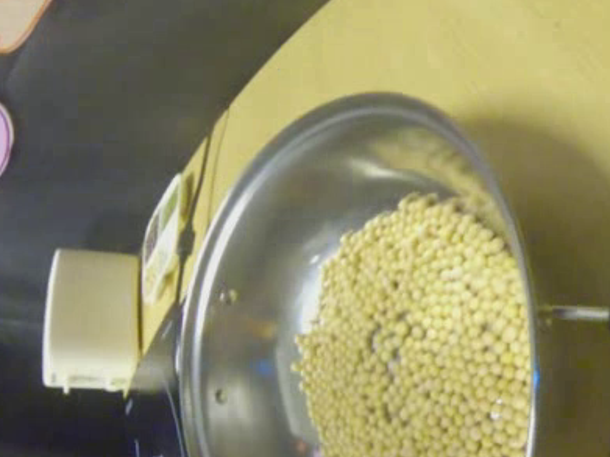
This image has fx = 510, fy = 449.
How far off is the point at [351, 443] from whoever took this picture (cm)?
Somewhere near 27 centimetres.
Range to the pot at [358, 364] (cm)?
The depth is 28 centimetres.
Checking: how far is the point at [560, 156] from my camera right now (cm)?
The camera is 22 centimetres from the point at [560, 156].
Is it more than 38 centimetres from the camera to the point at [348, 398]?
Nope.
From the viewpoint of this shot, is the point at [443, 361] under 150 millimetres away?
Nope.
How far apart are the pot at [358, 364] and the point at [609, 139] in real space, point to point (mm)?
approx 192 millimetres
